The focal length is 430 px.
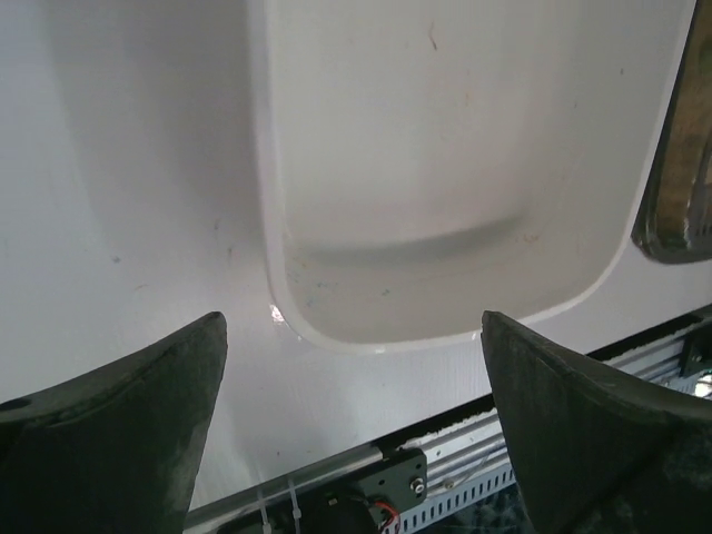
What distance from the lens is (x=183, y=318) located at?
0.286 m

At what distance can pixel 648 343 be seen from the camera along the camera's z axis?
540 mm

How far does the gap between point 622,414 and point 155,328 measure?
0.275 metres

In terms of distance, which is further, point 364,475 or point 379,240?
point 364,475

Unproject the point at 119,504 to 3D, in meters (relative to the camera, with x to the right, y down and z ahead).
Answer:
(-0.047, 0.046, 0.083)

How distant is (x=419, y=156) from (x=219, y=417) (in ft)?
0.801

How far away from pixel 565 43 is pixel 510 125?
0.074m

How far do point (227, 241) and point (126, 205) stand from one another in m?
0.062

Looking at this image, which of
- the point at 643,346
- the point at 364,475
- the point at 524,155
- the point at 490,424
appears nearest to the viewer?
the point at 524,155

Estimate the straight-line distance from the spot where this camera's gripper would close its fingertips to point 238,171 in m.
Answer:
0.159

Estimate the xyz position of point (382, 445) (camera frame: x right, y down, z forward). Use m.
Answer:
(0.021, 0.168, 0.407)

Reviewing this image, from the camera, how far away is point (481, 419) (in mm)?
450

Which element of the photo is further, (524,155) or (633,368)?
(633,368)

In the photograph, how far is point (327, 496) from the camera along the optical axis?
38.1cm

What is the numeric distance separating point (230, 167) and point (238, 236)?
0.044 m

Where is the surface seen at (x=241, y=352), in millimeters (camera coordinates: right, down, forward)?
(-85, 61, 312)

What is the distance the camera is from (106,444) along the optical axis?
0.259 feet

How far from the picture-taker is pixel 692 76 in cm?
30.7

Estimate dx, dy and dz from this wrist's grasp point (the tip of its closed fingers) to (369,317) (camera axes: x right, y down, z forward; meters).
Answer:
(0.009, 0.014, 0.135)

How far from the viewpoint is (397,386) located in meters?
0.386

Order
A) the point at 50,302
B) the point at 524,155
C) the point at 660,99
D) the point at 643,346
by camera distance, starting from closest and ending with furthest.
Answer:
1. the point at 50,302
2. the point at 660,99
3. the point at 524,155
4. the point at 643,346

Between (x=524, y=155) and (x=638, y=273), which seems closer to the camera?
(x=524, y=155)

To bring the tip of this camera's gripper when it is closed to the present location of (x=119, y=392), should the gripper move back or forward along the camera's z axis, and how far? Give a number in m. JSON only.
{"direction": "back", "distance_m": 0.066}

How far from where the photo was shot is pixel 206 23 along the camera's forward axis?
23.4 cm

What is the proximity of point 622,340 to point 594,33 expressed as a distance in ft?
1.172

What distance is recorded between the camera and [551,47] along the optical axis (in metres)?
0.328

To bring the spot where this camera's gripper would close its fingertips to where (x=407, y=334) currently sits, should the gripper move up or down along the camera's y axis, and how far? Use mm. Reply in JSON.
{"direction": "down", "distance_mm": 23}
